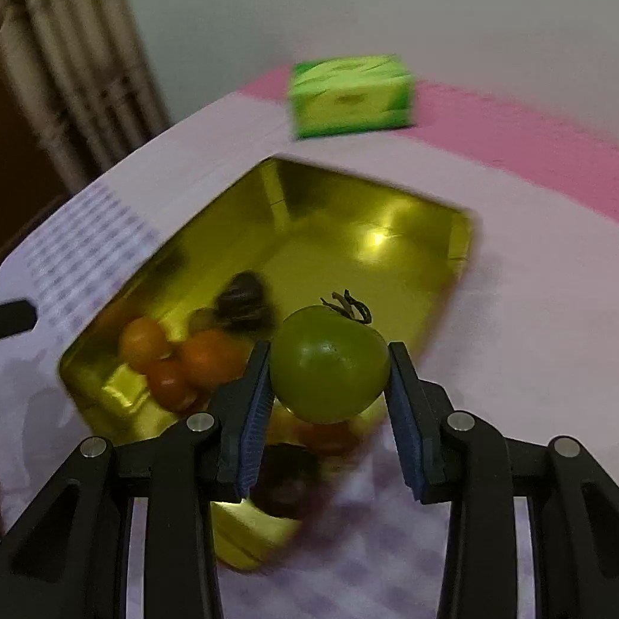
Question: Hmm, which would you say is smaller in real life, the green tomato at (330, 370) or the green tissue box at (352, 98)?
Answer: the green tomato

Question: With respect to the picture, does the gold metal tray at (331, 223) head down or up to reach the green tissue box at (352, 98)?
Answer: up

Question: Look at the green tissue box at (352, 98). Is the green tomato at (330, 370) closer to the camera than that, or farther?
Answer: closer

